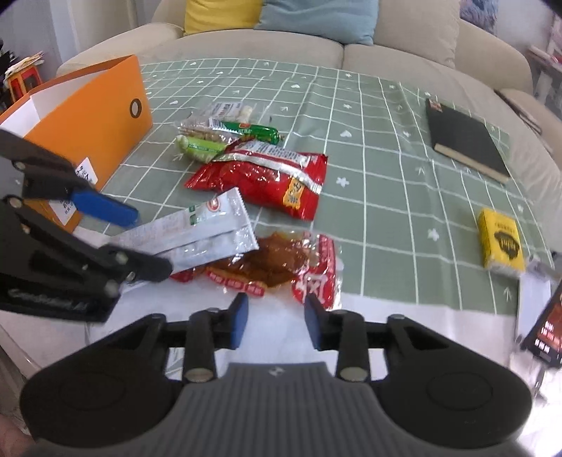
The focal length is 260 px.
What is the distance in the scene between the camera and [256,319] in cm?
17.5

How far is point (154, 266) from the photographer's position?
14.0 cm

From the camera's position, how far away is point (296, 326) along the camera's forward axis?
17.3cm

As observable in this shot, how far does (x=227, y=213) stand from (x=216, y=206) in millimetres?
12

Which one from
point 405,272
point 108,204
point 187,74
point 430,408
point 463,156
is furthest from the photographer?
point 187,74

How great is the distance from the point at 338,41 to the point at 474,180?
732 mm

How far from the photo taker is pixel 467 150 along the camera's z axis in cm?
30.6

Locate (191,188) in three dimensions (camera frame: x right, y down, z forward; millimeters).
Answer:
(-85, -48, 250)

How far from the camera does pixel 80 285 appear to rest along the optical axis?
0.260 feet

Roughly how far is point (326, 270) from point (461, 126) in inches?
15.98

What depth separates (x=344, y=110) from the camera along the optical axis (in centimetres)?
36.2

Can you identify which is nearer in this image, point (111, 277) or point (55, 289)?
point (55, 289)

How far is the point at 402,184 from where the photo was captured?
263 mm

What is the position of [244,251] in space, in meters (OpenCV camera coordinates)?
(-0.022, 0.009, 0.177)

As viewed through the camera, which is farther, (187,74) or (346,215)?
(187,74)

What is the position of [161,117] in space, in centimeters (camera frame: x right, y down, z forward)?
(-17.8, -18.4, 34.8)

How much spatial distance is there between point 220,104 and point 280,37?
1.838 ft

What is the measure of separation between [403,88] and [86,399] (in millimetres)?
626

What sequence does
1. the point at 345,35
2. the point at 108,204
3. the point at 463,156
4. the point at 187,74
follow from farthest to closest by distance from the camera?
1. the point at 345,35
2. the point at 187,74
3. the point at 463,156
4. the point at 108,204

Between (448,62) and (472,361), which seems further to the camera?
(448,62)

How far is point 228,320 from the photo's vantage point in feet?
0.30

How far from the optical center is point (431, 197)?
0.829 ft

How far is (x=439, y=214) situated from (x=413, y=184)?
4.8cm
